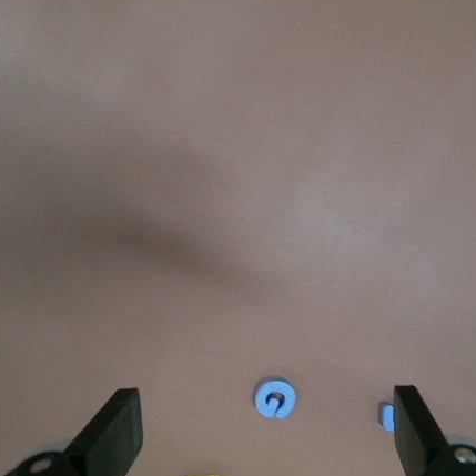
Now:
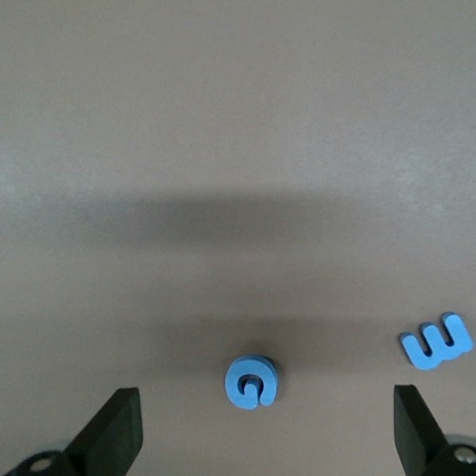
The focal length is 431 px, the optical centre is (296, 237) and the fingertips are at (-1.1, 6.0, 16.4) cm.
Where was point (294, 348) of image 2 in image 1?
[314, 382]
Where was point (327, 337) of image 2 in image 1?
[340, 381]
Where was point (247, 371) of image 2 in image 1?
[278, 389]
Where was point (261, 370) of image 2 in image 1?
[288, 392]
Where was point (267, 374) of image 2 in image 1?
[291, 395]
